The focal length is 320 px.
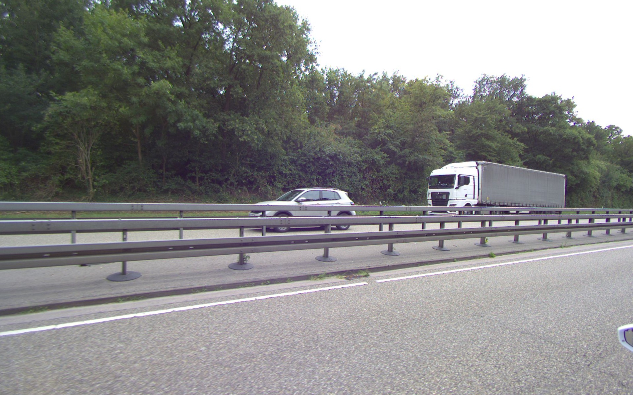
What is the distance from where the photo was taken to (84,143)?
18418mm

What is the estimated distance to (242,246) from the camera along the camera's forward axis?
6.25 metres

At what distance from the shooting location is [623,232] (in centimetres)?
1563

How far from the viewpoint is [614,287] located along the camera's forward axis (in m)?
5.84

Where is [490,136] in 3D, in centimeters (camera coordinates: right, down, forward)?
(2137, -763, 4042)

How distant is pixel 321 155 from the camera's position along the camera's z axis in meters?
27.5

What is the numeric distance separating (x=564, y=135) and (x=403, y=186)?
90.2 feet

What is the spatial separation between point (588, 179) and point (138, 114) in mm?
59711

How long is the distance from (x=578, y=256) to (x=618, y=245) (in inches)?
167

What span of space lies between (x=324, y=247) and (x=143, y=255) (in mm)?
3717

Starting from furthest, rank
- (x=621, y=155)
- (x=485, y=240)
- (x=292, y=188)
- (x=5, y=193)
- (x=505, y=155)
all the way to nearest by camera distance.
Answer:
1. (x=621, y=155)
2. (x=505, y=155)
3. (x=292, y=188)
4. (x=5, y=193)
5. (x=485, y=240)

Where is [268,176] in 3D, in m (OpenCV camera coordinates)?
(-4.44, -1.96, 28.45)

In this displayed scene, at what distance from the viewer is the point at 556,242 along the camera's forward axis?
11486mm

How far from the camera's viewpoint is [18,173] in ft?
59.8

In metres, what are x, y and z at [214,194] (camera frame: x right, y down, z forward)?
(-7.43, -0.38, 23.02)

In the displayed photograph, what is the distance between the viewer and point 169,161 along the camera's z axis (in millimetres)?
26000

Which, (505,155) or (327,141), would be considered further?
(505,155)

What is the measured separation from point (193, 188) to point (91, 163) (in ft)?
20.2

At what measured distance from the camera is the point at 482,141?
3840 centimetres

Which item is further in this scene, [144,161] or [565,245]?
[144,161]

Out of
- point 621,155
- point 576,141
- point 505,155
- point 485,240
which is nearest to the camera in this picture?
point 485,240

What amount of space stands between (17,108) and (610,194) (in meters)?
85.6

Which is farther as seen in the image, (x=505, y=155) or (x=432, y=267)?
(x=505, y=155)
